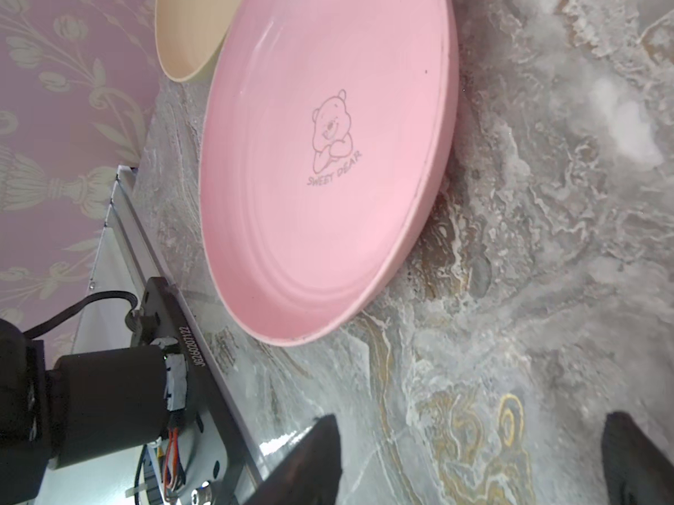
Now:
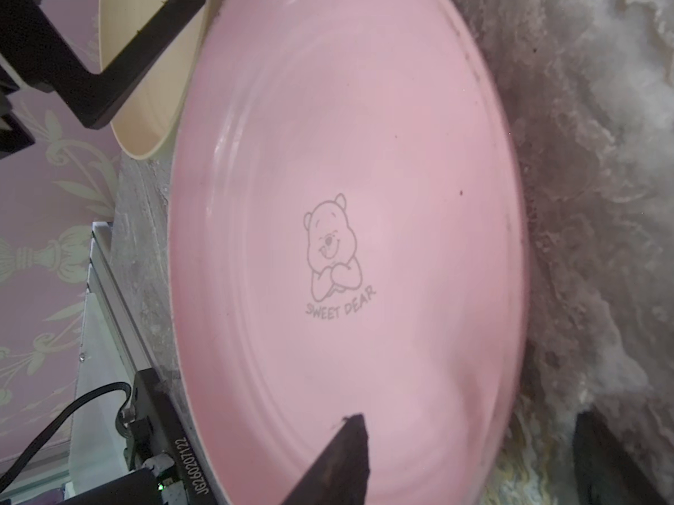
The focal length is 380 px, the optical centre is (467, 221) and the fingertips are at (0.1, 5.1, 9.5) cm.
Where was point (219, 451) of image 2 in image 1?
[230, 294]
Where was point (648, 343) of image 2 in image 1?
[532, 147]
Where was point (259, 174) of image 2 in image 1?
[280, 84]
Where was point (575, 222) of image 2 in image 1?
[496, 81]
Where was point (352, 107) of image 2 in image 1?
[356, 24]
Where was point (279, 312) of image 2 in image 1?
[284, 189]
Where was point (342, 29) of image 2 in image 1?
out of view
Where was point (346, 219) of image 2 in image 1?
[345, 107]
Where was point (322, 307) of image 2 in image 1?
[320, 177]
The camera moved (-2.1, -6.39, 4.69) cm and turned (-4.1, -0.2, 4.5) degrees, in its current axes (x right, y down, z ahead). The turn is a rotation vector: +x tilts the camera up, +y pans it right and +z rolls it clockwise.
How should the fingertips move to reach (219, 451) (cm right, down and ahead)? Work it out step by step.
Match in image 1: (230, 294)
Lens distortion: small
Without the rotation = (230, 294) rotated by (4.1, 0.2, -4.5) degrees = (240, 284)
Disparity in y = 284 - 451 = -167 px
Pixels from centre = 284 - 221 = 63 px
Depth = (focal length * move down - pixels from centre * move ahead) / disparity = (380 * (-6.39) - 63 * 4.69) / (-167) = (-2428.2 - 295.47) / (-167) = -2723.67 / (-167) = 16.3 cm
Right of the camera ~ -10.7 cm
Down from the camera ~ 9.3 cm
Offset = (right, down, depth) - fingertips = (-10.7, 9.3, 16.3) - (0.1, 5.1, 9.5) = (-10.8, 4.2, 6.8) cm
If I closed now, would that point be between the fingertips? no
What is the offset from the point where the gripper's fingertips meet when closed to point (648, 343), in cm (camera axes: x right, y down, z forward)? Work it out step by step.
Match in image 1: (532, 147)
Lens distortion: small
Without the rotation = (532, 147) rotated by (4.1, 0.2, -4.5) degrees = (527, 113)
Disparity in y = 113 - 343 = -230 px
Pixels from centre = 113 - 221 = -108 px
Depth = (focal length * move down - pixels from centre * move ahead) / disparity = (380 * (-6.39) - (-108) * 4.69) / (-230) = (-2428.2 - (-506.52)) / (-230) = -1921.68 / (-230) = 8.4 cm
Right of the camera ~ 4.0 cm
Down from the camera ~ 2.5 cm
Offset = (right, down, depth) - fingertips = (4.0, 2.5, 8.4) - (0.1, 5.1, 9.5) = (3.9, -2.6, -1.1) cm
If I closed now, would that point be between the fingertips? no
